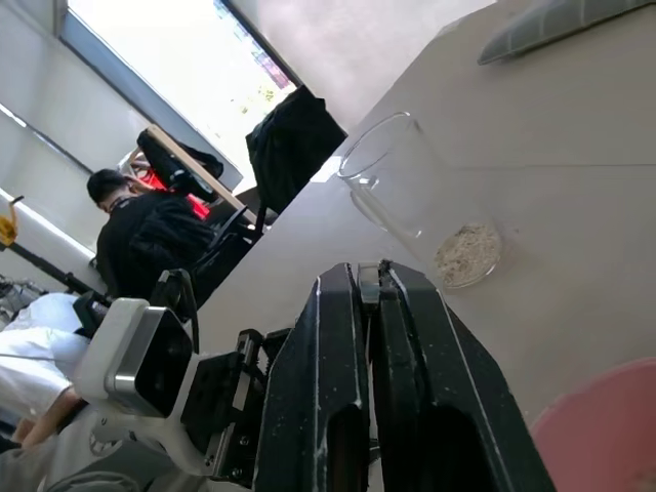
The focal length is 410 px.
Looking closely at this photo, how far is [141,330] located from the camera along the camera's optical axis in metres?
0.18

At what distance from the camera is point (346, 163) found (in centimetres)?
29.9

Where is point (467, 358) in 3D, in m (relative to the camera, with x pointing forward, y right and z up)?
(0.062, 0.022, -0.017)

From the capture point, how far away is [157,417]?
0.19 meters

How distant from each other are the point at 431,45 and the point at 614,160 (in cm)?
56.3

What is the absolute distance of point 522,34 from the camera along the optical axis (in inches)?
18.30

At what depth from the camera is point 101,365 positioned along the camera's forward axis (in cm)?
17.1

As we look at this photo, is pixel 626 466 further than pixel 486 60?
No

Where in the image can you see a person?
[132, 231]

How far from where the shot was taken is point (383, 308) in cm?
7.3

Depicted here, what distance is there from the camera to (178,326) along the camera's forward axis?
0.667ft

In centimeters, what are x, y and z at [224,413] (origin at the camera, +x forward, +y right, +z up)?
(21.0, -5.1, -8.8)

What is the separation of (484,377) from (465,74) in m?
0.60

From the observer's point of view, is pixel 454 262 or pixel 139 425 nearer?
pixel 139 425

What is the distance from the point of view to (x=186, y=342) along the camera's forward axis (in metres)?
0.21

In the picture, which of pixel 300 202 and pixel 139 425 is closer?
pixel 139 425

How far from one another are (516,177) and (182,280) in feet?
0.94

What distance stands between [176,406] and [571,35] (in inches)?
20.53
